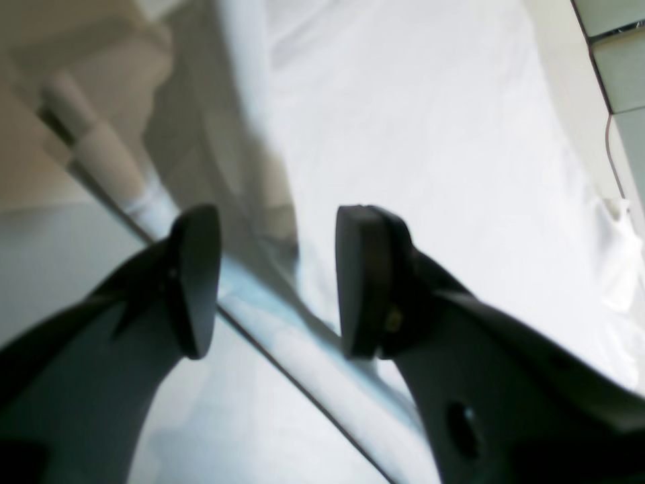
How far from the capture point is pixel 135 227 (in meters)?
0.132

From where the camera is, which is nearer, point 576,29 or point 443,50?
point 443,50

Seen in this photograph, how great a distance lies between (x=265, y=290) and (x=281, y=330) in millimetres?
21

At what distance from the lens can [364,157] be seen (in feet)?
0.695

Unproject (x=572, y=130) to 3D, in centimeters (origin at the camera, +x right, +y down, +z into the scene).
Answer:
(26.5, -11.8, 41.5)

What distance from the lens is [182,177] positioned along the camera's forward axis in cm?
14.6

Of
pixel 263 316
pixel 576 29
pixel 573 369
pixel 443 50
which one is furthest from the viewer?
pixel 576 29

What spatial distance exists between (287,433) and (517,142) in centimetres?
30.5

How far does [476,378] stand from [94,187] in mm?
130

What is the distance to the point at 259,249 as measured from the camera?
16.8 centimetres

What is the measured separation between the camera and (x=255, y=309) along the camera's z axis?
0.544 feet

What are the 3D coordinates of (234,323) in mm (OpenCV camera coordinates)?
(-39, 36, 158)

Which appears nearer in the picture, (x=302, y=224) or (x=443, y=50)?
(x=302, y=224)

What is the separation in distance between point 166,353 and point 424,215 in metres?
0.193

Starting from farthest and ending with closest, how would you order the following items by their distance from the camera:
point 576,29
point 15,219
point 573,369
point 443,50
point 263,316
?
point 576,29
point 443,50
point 263,316
point 15,219
point 573,369

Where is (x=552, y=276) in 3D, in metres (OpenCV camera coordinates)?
(0.214, 0.033, 0.364)

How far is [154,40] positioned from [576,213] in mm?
428

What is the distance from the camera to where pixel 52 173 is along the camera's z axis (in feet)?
0.379

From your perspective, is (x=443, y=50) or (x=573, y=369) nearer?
(x=573, y=369)

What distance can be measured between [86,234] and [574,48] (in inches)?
20.68

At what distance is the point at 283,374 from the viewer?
0.173 meters

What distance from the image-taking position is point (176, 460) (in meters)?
0.138

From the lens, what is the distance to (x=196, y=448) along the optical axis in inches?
5.65
